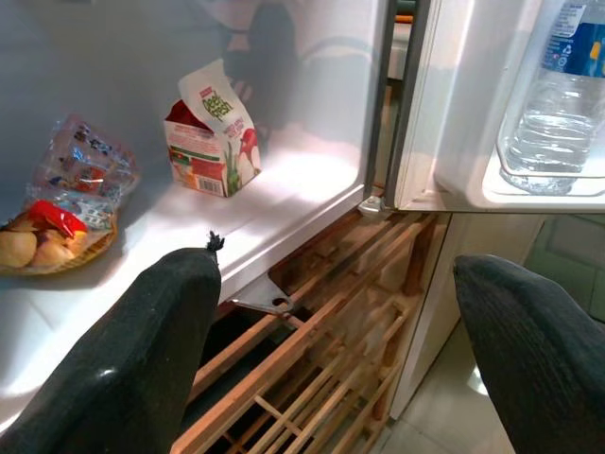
distance from camera to the small carton near <210, 132>: 33 cm
width across the small carton near <210, 132>: 9 cm
